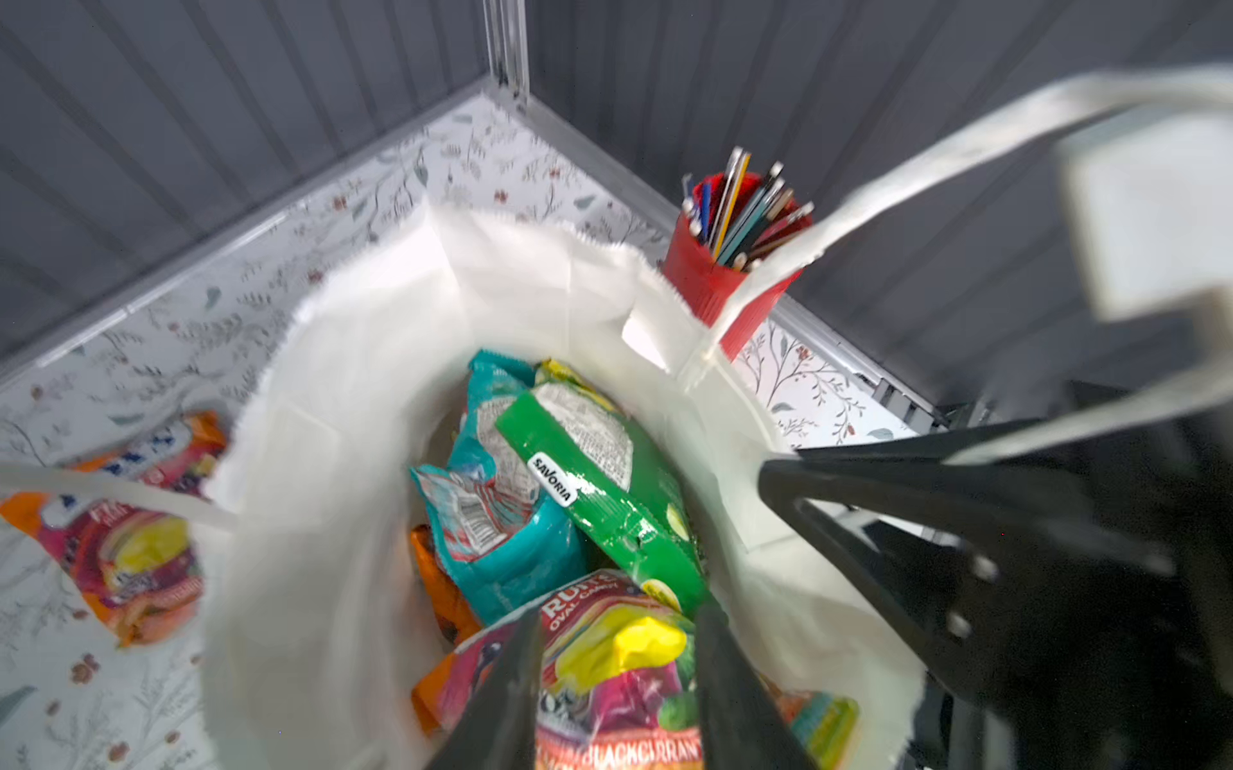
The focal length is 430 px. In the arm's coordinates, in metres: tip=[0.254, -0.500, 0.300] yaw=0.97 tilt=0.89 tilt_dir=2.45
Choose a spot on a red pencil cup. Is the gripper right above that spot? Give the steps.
Red pencil cup: at (704, 282)
Going straight down, the gripper lands at: (588, 617)
Offset right in the image ≈ 0.092 m
Offset up in the image ≈ 0.216 m
Image right, in the arm's axes = (cos(yaw), sin(yaw)) = (cos(0.97), sin(0.97)) = (0.565, 0.825)
Image up, in the arm's axes = (-sin(yaw), cos(yaw)) = (-0.825, 0.565)
Move = offset right × image right + offset up × image up = 0.092 × (0.565, 0.825) + 0.216 × (-0.825, 0.565) = (-0.126, 0.198) m
New position = tip + move = (0.254, -0.500) + (-0.126, 0.198) = (0.128, -0.302) m
Distance to move = √((-0.126)² + 0.198²) = 0.235 m
Lined up (within 0.02 m)? 0.235 ≥ 0.02, so no
